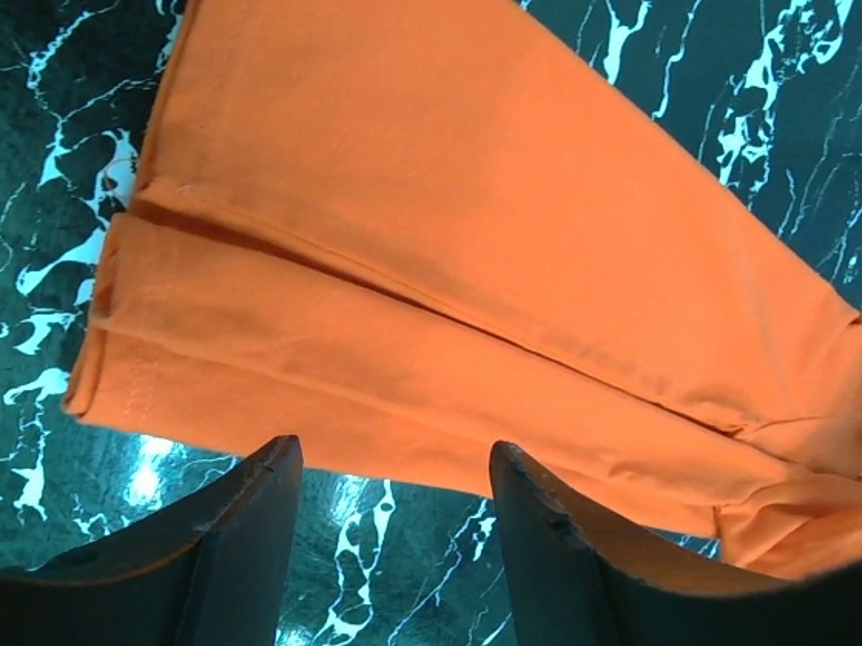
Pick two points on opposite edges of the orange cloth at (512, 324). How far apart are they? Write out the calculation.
Actual size ≈ 19.9 cm
Endpoints: (476, 492), (573, 54)
Size in pixels = sqrt((573 - 476)^2 + (492 - 54)^2) = 449 px
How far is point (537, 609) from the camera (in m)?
0.102
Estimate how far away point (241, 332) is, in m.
0.202
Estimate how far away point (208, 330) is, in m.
0.193
